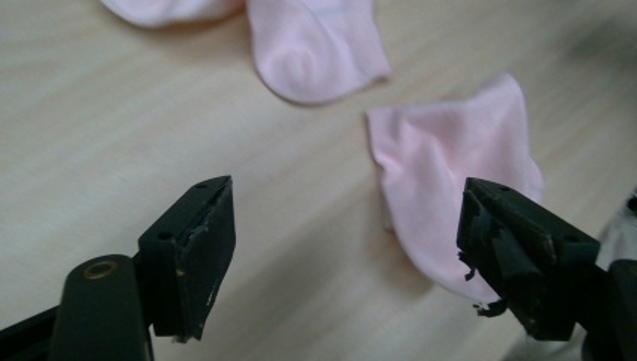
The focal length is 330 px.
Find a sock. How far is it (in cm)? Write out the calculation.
Position in the image: (317, 45)
Endpoints: (254, 52), (383, 52)
Size in the image = 383 - 254 = 129 px
True size: about 7.7 cm
Depth = focal length * true size / size in the image = 330 * 7.7 / 129 = 19.7 cm
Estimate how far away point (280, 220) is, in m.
0.154
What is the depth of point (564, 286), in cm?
6.6
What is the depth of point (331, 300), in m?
0.147
